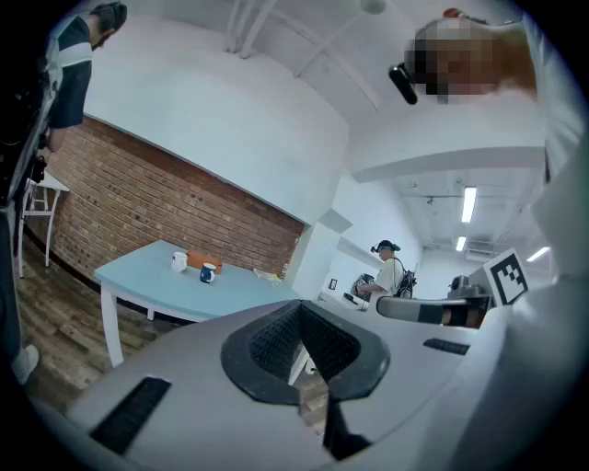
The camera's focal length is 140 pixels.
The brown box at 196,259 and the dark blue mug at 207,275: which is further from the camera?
the brown box
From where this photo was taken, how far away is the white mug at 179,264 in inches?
22.8 inches
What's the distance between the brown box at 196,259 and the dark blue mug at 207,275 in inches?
8.1 inches
